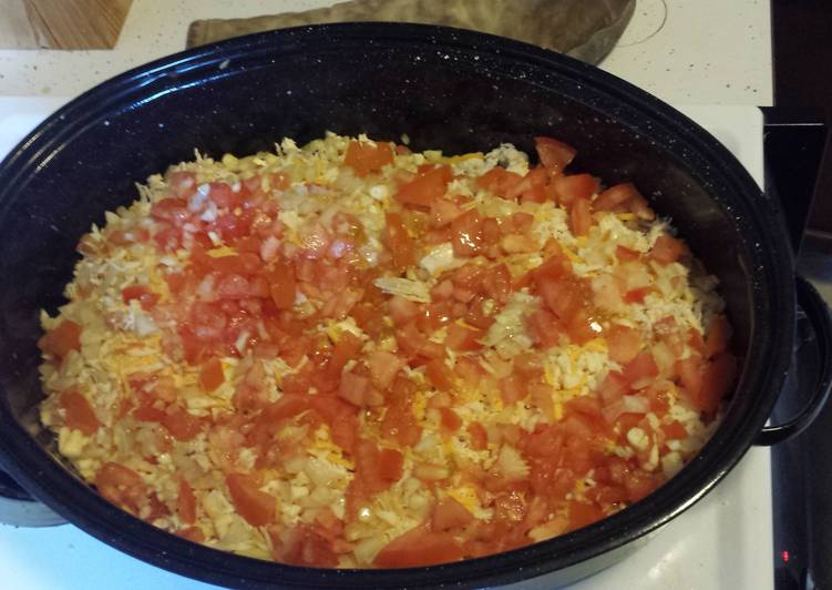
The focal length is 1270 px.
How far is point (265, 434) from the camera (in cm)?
62.0
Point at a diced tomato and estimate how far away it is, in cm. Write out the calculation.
Position in the image: (419, 549)
Edges: (376, 556), (459, 545)
Apparent size = sqrt((459 - 376)^2 + (556 - 545)^2) = 84 px
Real size ≈ 3.8 cm
Distance = focal length * real size / apparent size = 1270 * 3.8 / 84 = 57.5 cm
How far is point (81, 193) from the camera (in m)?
0.68
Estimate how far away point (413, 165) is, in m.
0.70
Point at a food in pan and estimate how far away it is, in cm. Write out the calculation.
Position in the image: (383, 351)
Edges: (45, 362), (727, 345)
Apparent size = sqrt((727 - 45)^2 + (362 - 345)^2) = 682 px
Real size ≈ 34.4 cm
Distance = focal length * real size / apparent size = 1270 * 34.4 / 682 = 64.1 cm
